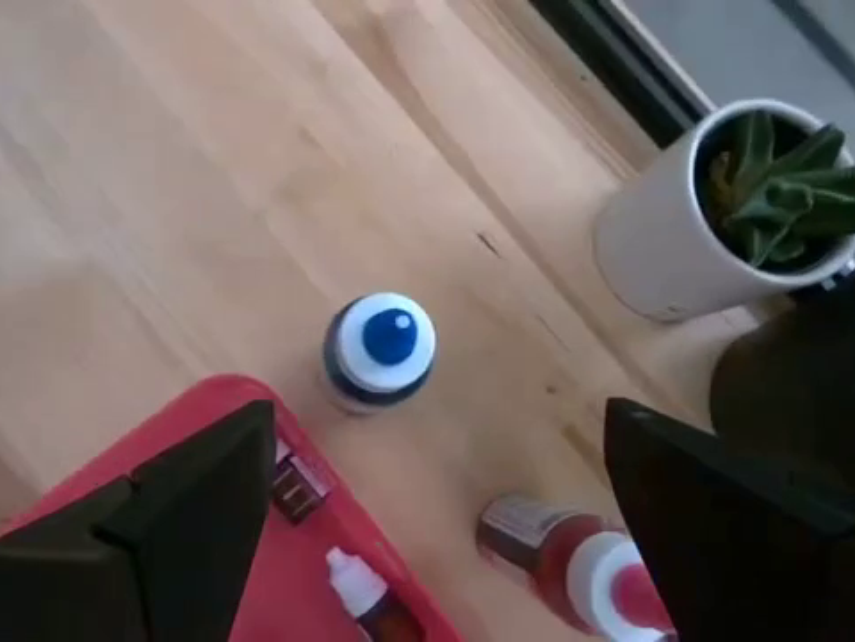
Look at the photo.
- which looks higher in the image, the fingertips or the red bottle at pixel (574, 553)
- The fingertips.
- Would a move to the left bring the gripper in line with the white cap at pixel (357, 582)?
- Yes.
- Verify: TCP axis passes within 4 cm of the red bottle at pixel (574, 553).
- No.
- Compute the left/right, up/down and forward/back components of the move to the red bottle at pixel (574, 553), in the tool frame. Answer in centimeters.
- Right: 4.3 cm / down: 6.7 cm / forward: 3.9 cm.
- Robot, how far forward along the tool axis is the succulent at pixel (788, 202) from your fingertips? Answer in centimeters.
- 10.3 cm.
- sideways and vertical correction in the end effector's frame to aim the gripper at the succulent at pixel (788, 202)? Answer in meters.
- Right: 0.124 m / up: 0.026 m.
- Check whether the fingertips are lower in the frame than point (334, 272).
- Yes.
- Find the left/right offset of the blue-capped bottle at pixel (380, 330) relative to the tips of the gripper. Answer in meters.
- Left: 0.014 m.
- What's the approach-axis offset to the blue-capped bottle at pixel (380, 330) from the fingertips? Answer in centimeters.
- 4.7 cm.
